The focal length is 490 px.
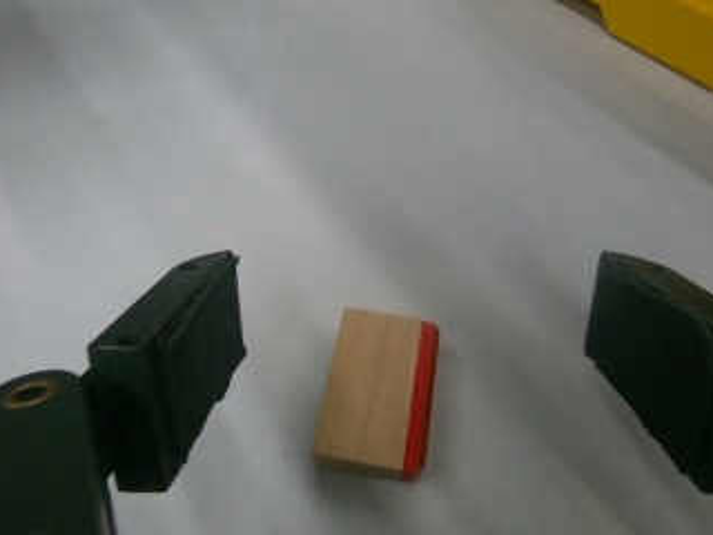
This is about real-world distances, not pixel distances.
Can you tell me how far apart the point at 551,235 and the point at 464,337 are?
0.146 ft

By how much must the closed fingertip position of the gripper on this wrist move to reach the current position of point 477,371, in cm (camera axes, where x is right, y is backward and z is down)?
(1.8, -1.2, 2.0)

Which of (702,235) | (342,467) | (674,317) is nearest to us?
(674,317)

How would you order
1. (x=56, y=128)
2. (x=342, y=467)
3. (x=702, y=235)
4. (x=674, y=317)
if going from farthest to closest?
1. (x=56, y=128)
2. (x=702, y=235)
3. (x=342, y=467)
4. (x=674, y=317)

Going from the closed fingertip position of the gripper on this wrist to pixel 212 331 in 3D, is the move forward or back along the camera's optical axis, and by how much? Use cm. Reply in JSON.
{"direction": "back", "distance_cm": 2.8}

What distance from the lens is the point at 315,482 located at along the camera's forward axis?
11.2cm

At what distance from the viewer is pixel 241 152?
169mm

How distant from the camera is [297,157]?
0.548 feet

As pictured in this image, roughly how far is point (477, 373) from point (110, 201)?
12.7cm

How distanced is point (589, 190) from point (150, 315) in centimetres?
13.7

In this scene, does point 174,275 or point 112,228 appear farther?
point 112,228

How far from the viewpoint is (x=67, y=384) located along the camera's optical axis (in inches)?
2.56

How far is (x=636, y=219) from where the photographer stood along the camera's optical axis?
14.7 cm

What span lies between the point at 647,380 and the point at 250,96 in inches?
6.35

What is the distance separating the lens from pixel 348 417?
10.6 centimetres

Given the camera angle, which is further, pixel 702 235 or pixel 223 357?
pixel 702 235

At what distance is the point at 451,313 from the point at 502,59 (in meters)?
0.12

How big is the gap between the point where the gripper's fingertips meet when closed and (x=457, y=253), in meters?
0.04

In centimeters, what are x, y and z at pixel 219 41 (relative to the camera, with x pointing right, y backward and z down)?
(-5.7, -20.5, -9.5)

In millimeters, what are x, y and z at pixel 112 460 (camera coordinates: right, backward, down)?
(-33, -67, 26)

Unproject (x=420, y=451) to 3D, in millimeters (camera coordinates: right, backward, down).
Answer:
(14, -103, 39)

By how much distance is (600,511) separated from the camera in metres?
0.10

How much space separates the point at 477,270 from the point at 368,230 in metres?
0.04

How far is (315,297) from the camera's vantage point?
0.453 feet

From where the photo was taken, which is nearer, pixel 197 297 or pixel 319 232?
pixel 197 297

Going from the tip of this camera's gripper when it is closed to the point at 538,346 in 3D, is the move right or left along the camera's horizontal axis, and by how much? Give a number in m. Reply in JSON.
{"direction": "right", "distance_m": 0.035}

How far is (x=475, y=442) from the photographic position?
115 mm
